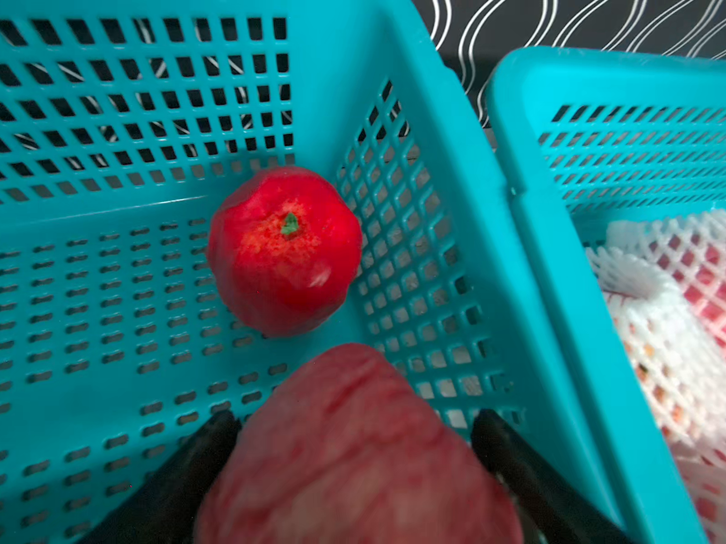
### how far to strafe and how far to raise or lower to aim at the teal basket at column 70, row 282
Left by 0.149 metres, up by 0.006 metres

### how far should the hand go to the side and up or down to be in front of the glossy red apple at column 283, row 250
Left by 0.029 metres, up by 0.038 metres

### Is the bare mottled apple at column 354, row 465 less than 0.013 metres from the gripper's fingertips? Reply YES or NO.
NO

